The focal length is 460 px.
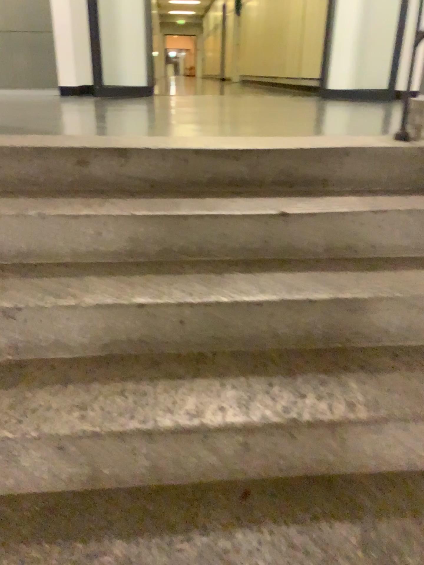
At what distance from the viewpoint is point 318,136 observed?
1.98 meters

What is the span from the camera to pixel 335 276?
1.36 metres

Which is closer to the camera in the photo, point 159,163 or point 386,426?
point 386,426

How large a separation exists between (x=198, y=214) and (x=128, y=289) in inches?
13.7

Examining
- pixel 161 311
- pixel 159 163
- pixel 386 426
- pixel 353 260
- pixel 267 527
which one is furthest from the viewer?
pixel 159 163

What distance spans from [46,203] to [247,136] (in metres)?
0.89

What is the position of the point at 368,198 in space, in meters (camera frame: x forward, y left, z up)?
(1.59, -0.54, 0.27)

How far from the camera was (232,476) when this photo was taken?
3.52 ft

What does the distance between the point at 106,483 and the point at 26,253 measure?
759 millimetres

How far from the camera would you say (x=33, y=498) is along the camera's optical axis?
1041 millimetres

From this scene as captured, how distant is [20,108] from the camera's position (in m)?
2.69

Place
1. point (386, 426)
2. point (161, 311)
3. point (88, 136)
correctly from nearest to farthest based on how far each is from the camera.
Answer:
1. point (386, 426)
2. point (161, 311)
3. point (88, 136)

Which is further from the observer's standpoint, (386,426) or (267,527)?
(386,426)

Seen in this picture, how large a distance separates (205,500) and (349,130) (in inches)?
79.0

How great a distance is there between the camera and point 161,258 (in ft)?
4.89

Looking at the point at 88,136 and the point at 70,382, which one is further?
the point at 88,136

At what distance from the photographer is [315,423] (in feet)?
3.46

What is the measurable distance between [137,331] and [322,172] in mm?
946

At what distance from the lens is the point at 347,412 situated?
1.08 metres

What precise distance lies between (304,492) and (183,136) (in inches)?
54.8

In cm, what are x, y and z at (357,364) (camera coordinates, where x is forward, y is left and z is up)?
(125, -39, -24)

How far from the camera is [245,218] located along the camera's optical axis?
4.84ft

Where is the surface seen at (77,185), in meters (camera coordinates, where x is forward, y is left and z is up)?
(1.65, 0.48, 0.32)
